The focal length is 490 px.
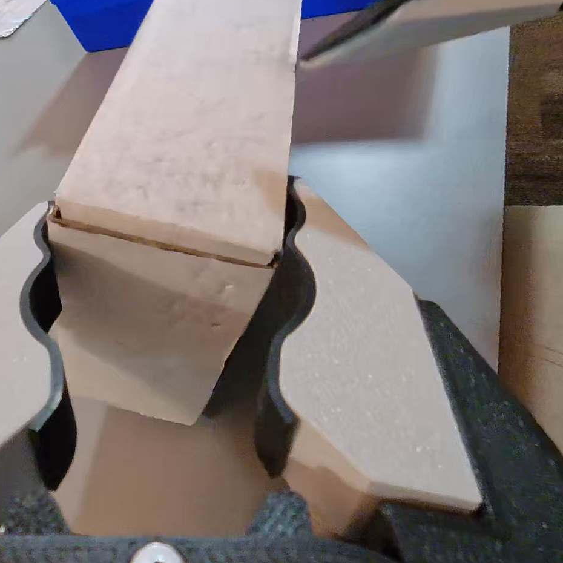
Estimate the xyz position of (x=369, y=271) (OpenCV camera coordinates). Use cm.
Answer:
(1.6, -0.3, 10.7)

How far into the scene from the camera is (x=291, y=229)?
12.5cm

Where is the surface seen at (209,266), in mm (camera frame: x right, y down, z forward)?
(-17, -4, 110)

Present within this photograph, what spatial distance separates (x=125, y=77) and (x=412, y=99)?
19.7 centimetres

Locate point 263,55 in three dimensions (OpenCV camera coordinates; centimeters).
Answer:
(-0.6, -7.1, 15.1)

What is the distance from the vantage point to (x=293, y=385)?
80 millimetres

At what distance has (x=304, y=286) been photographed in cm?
10.2

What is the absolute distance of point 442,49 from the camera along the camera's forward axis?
305 mm

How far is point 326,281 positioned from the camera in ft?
0.33

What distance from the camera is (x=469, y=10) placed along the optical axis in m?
0.13

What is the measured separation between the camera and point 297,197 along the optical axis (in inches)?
4.94

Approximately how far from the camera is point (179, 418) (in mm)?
179

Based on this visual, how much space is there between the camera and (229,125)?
0.418 feet
